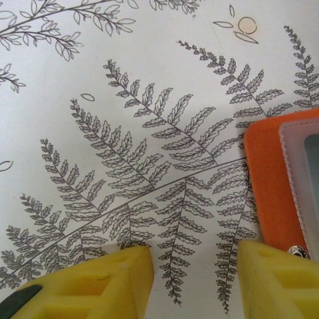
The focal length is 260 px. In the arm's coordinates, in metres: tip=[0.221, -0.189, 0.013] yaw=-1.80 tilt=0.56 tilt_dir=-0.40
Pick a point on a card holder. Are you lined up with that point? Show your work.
Card holder: at (266, 179)
Spot straight below the gripper: (192, 253)
Offset right in the image ≈ 0.026 m
Offset up in the image ≈ 0.026 m
Image right, in the arm's axes = (cos(yaw), sin(yaw)) = (cos(-1.80), sin(-1.80)) = (-0.227, -0.974)
Image up, in the arm's axes = (-sin(yaw), cos(yaw)) = (0.974, -0.227)
Move = offset right * image right + offset up * image up = 0.026 * (-0.227, -0.974) + 0.026 * (0.974, -0.227) = (0.019, -0.031) m
Goal = tip + move = (0.221, -0.189) + (0.019, -0.031) = (0.240, -0.220) m
Length of the move = sqrt(0.019^2 + (-0.031)^2) = 0.036 m
Lined up (within 0.02 m)? 0.036 >= 0.02, so no
